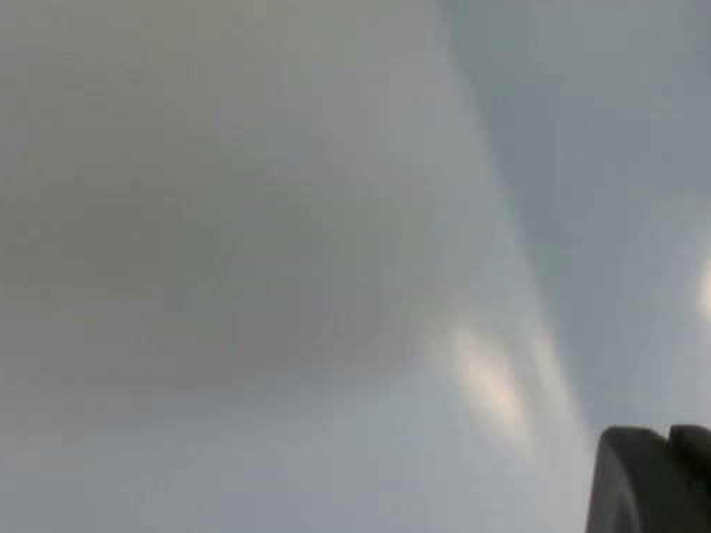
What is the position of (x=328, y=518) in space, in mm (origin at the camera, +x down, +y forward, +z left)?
(54, 184, 6)

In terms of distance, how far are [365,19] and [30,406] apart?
107mm

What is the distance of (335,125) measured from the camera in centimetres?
18.6

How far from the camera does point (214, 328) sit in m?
0.17

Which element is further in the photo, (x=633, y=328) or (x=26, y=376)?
(x=633, y=328)

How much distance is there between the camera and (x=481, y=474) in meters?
0.20

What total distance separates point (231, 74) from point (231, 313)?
0.05m

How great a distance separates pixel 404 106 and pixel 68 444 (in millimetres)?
102

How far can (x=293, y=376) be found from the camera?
181 mm

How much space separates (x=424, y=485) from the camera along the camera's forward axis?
19.3 cm

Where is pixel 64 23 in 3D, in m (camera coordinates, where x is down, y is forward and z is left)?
(-0.046, 0.162, 0.055)

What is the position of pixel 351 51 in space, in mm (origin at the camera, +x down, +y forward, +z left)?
(-47, 188, 1)

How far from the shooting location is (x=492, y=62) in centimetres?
20.8

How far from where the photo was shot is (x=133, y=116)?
16.7 centimetres

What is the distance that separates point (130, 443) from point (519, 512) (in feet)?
0.31

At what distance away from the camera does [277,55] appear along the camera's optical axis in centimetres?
18.0

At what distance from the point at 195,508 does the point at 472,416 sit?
0.07m

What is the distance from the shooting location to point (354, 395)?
186 millimetres

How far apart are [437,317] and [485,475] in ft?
0.13
